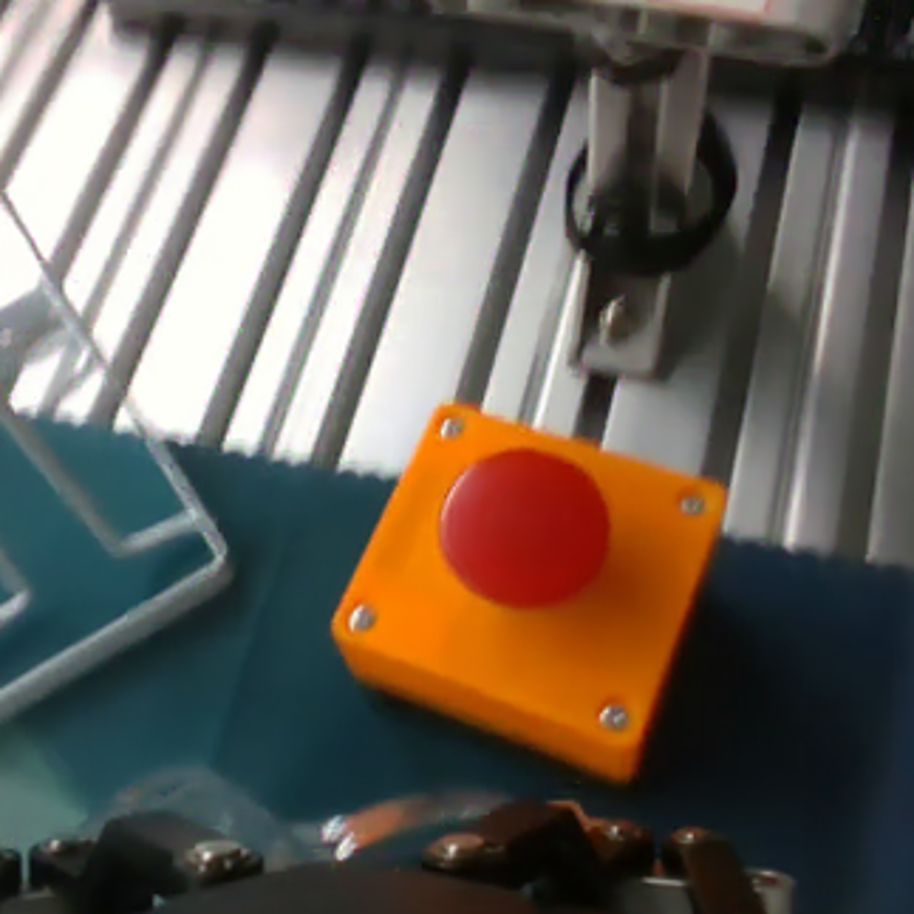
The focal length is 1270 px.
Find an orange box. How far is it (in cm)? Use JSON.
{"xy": [539, 672], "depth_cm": 29.9}
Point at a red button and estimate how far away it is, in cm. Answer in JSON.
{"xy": [527, 522], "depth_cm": 29.4}
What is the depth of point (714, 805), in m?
0.34
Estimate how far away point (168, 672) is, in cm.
38.2
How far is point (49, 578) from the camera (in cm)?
40.0
